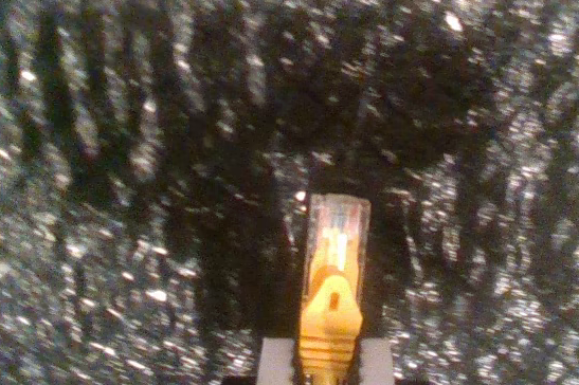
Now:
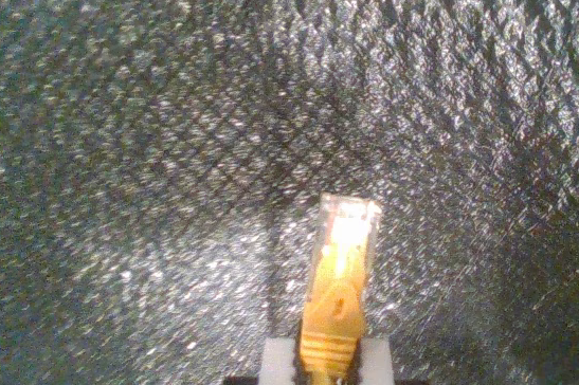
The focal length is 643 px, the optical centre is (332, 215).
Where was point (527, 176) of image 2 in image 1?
out of view
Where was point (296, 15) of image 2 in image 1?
out of view
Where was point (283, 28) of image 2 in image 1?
out of view
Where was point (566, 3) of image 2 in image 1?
out of view
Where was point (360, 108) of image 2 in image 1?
out of view
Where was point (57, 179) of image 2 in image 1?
out of view
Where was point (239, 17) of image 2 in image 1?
out of view
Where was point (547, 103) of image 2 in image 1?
out of view
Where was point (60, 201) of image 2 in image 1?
out of view
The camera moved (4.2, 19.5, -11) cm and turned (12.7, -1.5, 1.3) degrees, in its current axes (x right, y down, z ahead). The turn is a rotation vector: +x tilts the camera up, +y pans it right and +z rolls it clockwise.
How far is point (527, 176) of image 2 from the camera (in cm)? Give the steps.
Match in image 1: out of view, so can't triangulate
Depth ~ 30.1 cm
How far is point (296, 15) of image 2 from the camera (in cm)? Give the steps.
Match in image 1: out of view, so can't triangulate
Depth ~ 26.6 cm
